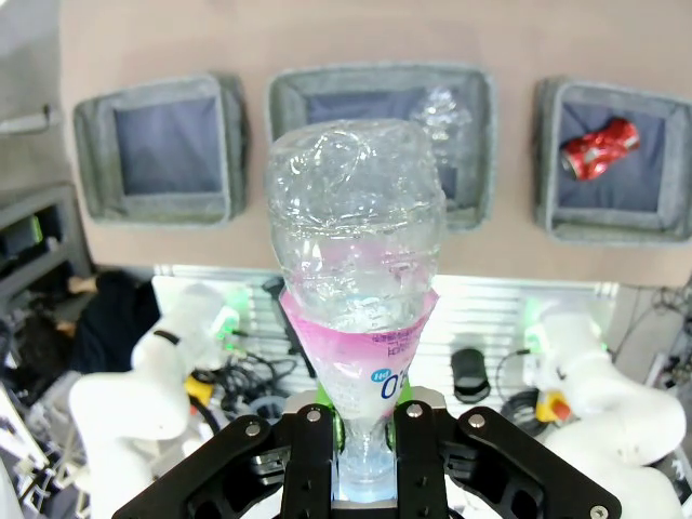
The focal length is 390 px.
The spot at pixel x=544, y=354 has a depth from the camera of 71.5 cm.
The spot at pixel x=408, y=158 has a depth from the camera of 8.7 cm.
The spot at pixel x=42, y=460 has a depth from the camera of 148.3 cm.
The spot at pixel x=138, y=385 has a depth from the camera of 57.5 cm.
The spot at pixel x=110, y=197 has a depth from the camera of 62.8 cm.
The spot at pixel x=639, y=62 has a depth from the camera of 42.0 cm.
